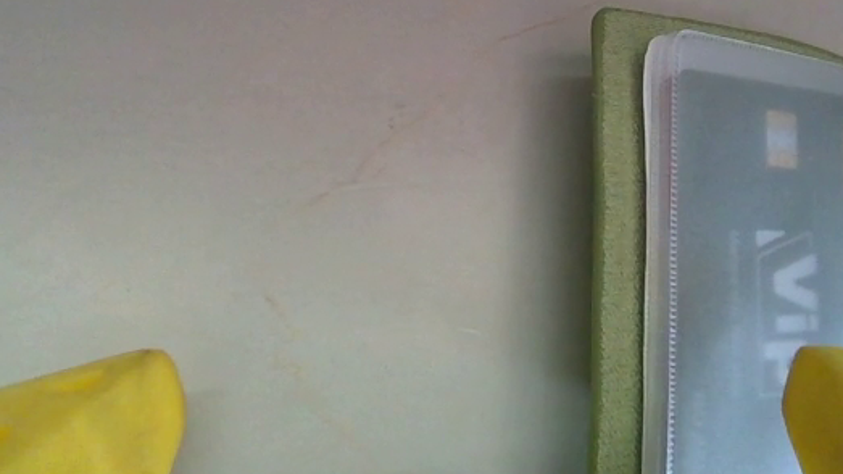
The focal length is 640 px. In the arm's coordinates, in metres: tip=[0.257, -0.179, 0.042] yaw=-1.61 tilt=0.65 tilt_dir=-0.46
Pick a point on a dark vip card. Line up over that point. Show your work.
Dark vip card: at (780, 252)
Where the gripper would land: (439, 350)
Offset right in the image ≈ 0.061 m
Offset up in the image ≈ 0.016 m
Image right, in the arm's axes = (cos(yaw), sin(yaw)) = (cos(-1.61), sin(-1.61)) = (-0.039, -0.999)
Image up, in the arm's axes = (-sin(yaw), cos(yaw)) = (0.999, -0.039)
Move = offset right × image right + offset up × image up = 0.061 × (-0.039, -0.999) + 0.016 × (0.999, -0.039) = (0.014, -0.062) m
Goal = tip + move = (0.257, -0.179) + (0.014, -0.062) = (0.271, -0.241) m
Length of the move = √(0.014² + (-0.062)²) = 0.064 m
Already lined up (within 0.02 m)? 0.064 ≥ 0.02, so no
